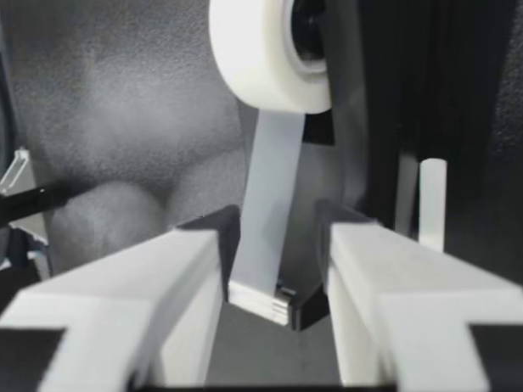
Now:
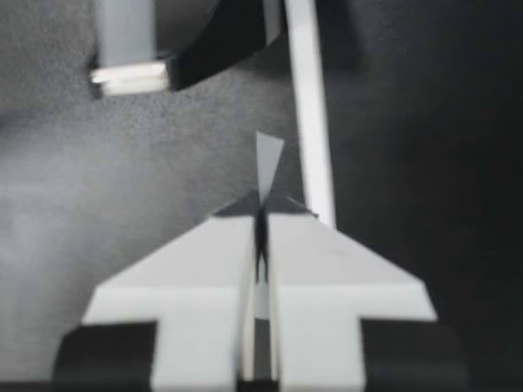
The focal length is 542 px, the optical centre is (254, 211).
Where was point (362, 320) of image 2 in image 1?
on the gripper
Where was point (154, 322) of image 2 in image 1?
on the gripper
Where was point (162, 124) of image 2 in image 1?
hidden
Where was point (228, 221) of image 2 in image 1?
on the gripper
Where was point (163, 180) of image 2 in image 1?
hidden
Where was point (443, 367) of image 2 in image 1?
on the gripper
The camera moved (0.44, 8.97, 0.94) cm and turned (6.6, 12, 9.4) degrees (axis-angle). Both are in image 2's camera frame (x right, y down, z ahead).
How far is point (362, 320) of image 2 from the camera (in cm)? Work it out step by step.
Same point in image 1: it moves with the camera, so can't triangulate
Depth ≈ 6.2 cm
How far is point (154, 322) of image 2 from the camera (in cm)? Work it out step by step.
Same point in image 1: it moves with the camera, so can't triangulate
Depth ≈ 6.3 cm
